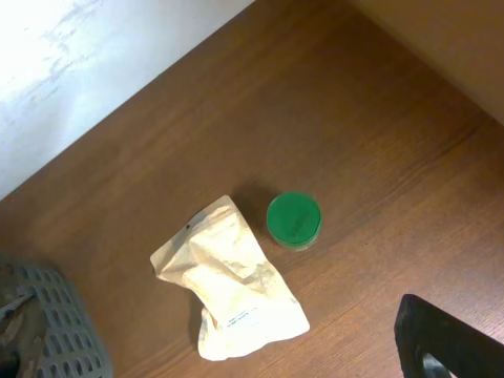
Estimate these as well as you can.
Operator: If the gripper's shell got scuffed by the jar, which side, left or right in the camera's view, would the scuff least likely be on?
Robot: left
Operator: Seen from the camera, would moving leftward make the gripper's sideways miss of the jar worse?
Robot: yes
